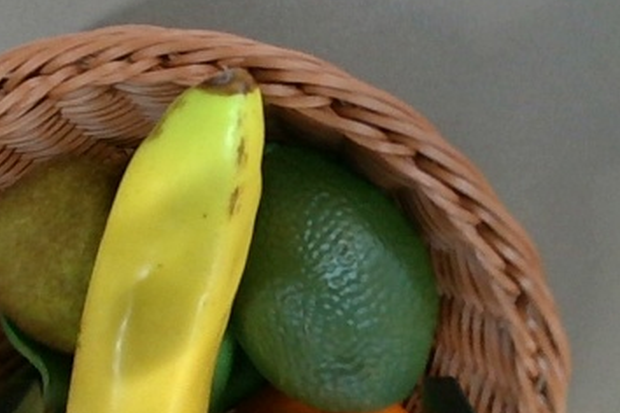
If the photo is flipped horizontally, on which side of the green citrus fruit @ <333, 277> would the yellow banana appear: right or left? -> Right
If you rotated the image a full 360 degrees, which side of the green citrus fruit @ <333, 277> would the yellow banana be on, right or left? -> Left
If you crop this photo from the bottom edge upward, is the yellow-green pear the last of the two to be cut away, compared with the yellow banana? -> Yes
